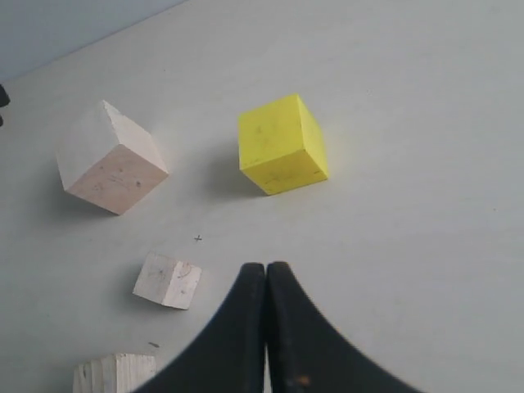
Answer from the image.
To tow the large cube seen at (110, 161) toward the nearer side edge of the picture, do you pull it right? no
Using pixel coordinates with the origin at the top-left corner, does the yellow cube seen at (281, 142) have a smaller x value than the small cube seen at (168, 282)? no
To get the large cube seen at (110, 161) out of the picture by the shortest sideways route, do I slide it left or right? left
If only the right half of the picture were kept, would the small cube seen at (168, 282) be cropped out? yes
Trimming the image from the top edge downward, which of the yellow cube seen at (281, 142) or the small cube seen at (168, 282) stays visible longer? the small cube
